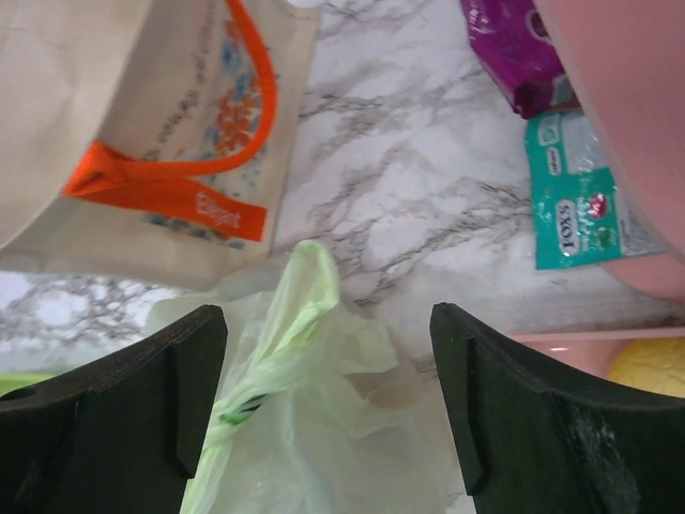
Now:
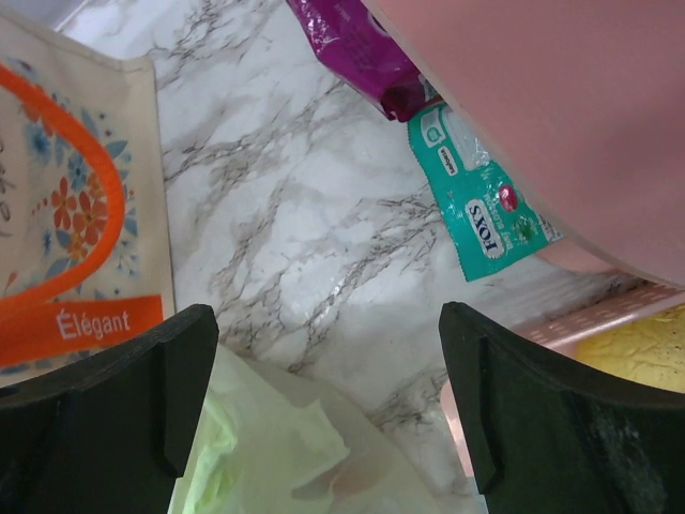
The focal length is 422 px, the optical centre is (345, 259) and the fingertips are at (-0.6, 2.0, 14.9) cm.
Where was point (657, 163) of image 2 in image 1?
out of view
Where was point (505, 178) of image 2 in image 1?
[601, 188]
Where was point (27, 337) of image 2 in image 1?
[177, 199]
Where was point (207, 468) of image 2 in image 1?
[309, 315]
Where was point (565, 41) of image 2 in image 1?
out of view
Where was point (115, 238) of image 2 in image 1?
[253, 151]
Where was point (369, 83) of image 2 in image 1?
[509, 74]
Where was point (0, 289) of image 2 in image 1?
[171, 156]
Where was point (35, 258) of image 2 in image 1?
[197, 144]
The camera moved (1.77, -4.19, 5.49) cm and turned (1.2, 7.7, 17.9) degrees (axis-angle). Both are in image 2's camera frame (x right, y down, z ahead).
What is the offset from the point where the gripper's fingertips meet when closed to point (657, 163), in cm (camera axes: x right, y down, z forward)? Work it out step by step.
In image 1: out of view, so can't triangulate
Estimated depth ≈ 14.0 cm
Right of the camera ≈ 10.5 cm
Down from the camera ≈ -3.2 cm
Offset = (right, down, depth) − fingertips = (10.5, -3.2, 14.0) − (-0.6, 2.0, 14.9) = (11.1, -5.2, -0.9) cm
Would the fingertips close on that exact spot? no
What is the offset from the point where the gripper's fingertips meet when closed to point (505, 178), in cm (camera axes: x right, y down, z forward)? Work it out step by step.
In image 1: (601, 188)
Lens distortion: small
Without the rotation = (601, 188) rotated by (-1.2, -7.7, -17.9) degrees = (499, 139)
Parallax in y = 139 − 178 = -39 px
Pixels from centre = 139 − 259 = -120 px
Depth = (focal length × move down − pixels from centre × move ahead) ÷ parallax = (422 × (-4.19) − (-120) × 5.49) ÷ (-39) = (-1768.18 − (-658.8)) ÷ (-39) = -1109.38 ÷ (-39) = 28.4 cm
Right of the camera = (x − centre x) × depth ÷ focal length = (505 − 345) × 28.4 ÷ 422 = 10.8 cm
Down from the camera = (y − centre y) × depth ÷ focal length = (178 − 259) × 28.4 ÷ 422 = -5.5 cm
Offset = (right, down, depth) − fingertips = (10.8, -5.5, 28.4) − (-0.6, 2.0, 14.9) = (11.4, -7.5, 13.5) cm
Would the fingertips close on that exact spot? no
